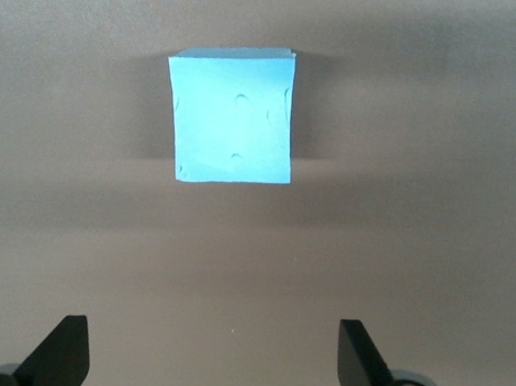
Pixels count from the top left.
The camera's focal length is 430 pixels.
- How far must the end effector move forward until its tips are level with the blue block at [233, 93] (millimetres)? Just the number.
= 42
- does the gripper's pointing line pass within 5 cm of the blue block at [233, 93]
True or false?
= False.
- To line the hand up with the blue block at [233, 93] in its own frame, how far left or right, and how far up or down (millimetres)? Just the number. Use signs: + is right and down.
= (7, -101)
